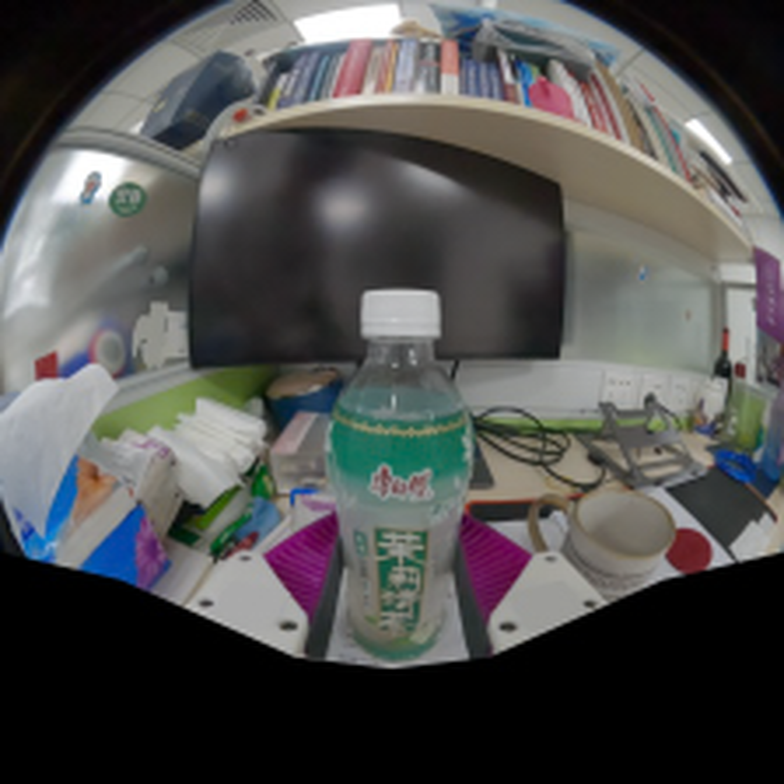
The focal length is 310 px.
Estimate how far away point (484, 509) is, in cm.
32.0
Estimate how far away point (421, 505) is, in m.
0.099
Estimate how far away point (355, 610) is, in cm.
13.2
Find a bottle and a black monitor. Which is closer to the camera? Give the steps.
Bottle: pixel (400, 435), depth ≈ 9.5 cm
Black monitor: pixel (292, 225), depth ≈ 31.7 cm
Depths: 9.5 < 31.7
Answer: bottle
